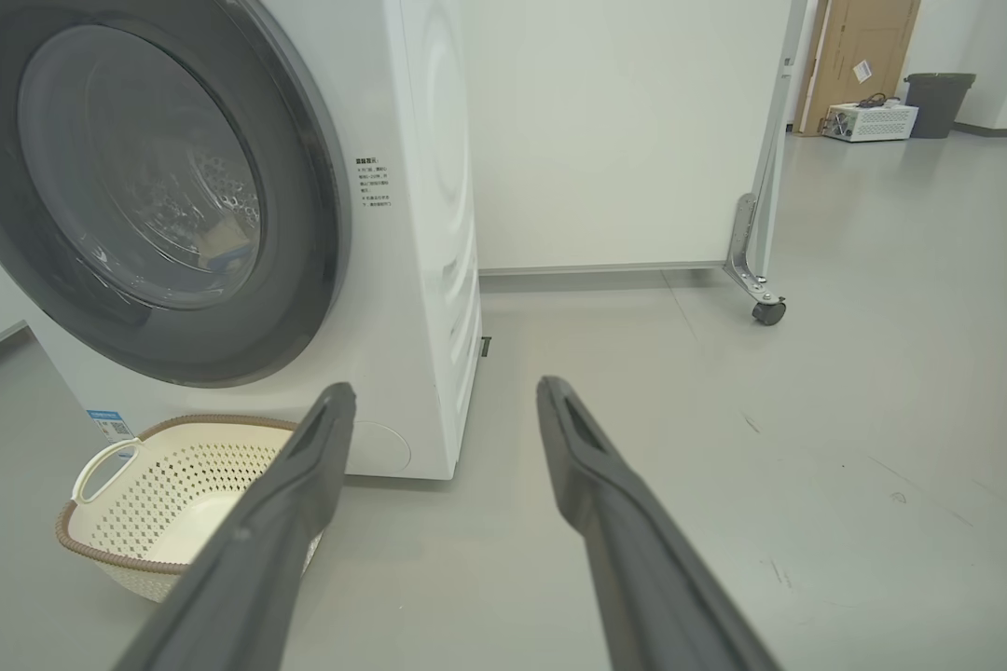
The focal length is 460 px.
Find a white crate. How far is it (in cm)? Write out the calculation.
Position in the image: (868, 121)
Edge pixels: (823, 123), (915, 119)
Apparent size = √((915 - 823)² + (123 - 119)²) = 92 px
Physical size ≈ 49.3 cm
Depth = focal length × physical size / apparent size = 460 × 49.3 / 92 = 246.5 cm
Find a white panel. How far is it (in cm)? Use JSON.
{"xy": [617, 140], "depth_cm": 99.3}
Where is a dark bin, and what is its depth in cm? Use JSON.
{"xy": [940, 91], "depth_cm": 230.3}
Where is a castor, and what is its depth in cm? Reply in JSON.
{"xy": [768, 309], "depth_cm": 96.4}
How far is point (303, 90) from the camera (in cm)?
38.6
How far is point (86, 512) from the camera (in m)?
0.553
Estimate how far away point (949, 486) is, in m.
0.593
